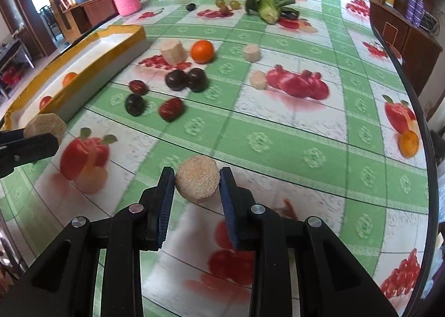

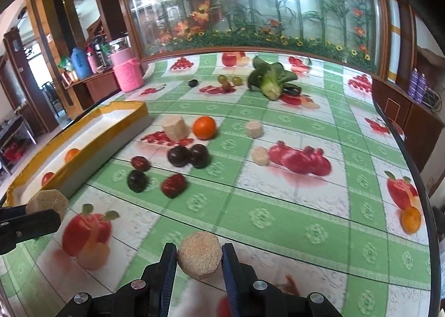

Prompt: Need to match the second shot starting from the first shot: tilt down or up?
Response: up

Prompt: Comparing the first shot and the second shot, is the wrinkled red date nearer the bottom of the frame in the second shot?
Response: yes

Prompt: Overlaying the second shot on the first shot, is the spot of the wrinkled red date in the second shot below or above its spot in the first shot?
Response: below

